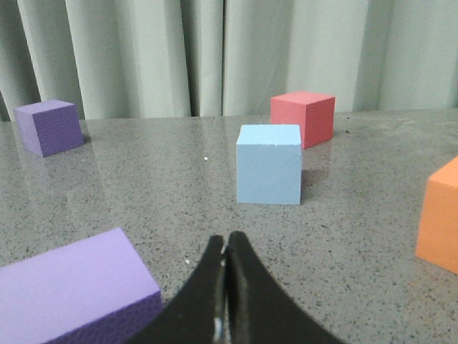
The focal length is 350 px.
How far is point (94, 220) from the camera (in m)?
0.325
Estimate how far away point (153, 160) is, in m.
0.452
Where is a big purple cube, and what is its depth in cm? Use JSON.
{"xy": [48, 125], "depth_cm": 47.4}
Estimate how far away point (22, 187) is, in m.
0.397
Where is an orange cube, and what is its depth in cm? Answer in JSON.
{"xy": [438, 232], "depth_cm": 24.0}
